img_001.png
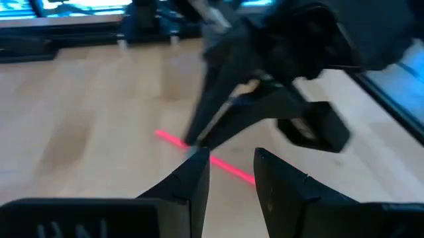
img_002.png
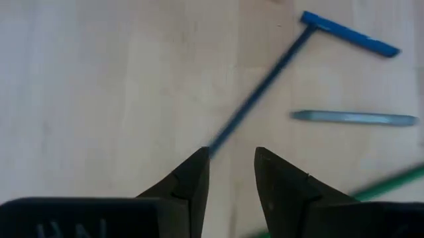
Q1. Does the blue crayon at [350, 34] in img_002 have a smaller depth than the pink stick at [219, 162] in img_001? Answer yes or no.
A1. yes

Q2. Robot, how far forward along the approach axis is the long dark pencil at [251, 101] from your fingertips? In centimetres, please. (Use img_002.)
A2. 7.1

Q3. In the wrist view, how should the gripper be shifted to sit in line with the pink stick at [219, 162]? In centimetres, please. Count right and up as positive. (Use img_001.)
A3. (-0.5, -7.6)

